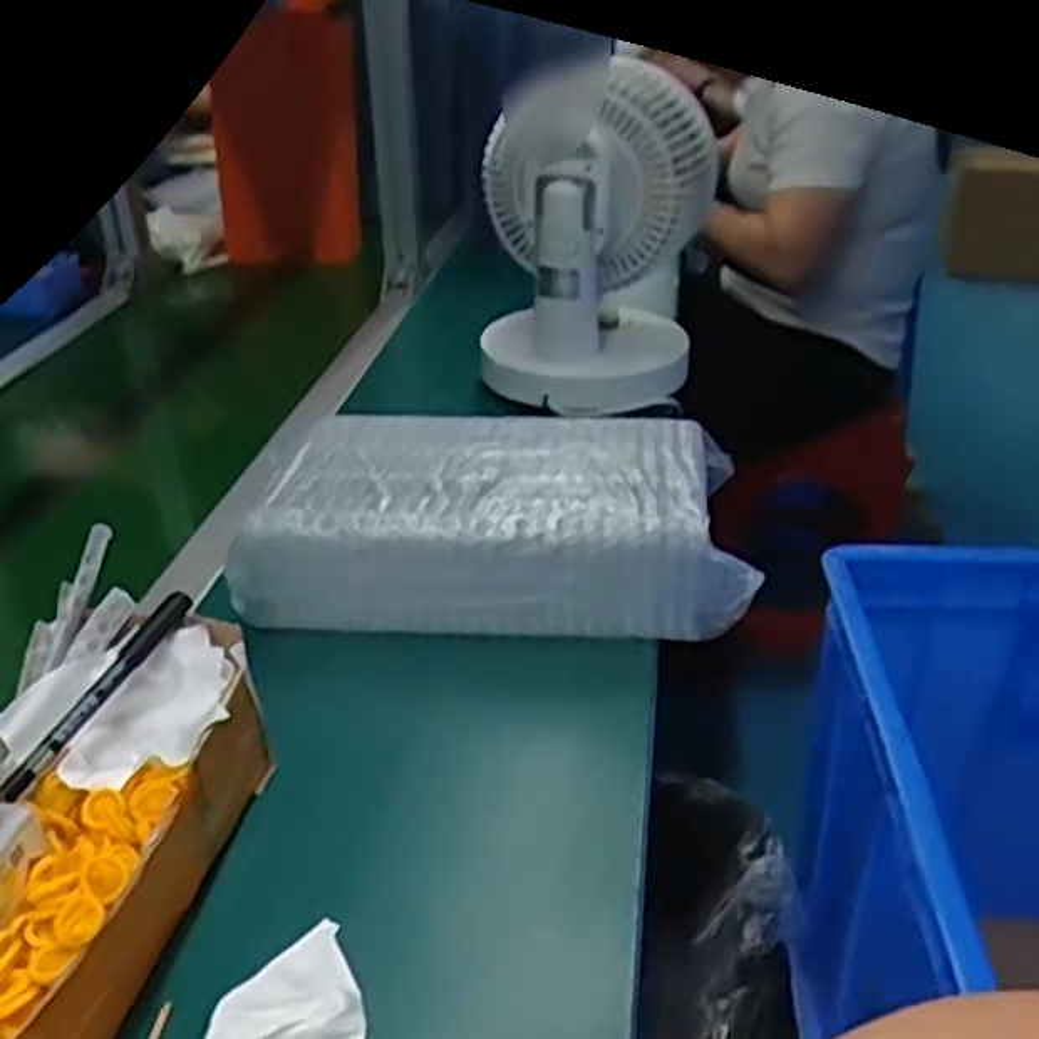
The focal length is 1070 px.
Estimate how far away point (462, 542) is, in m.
0.667
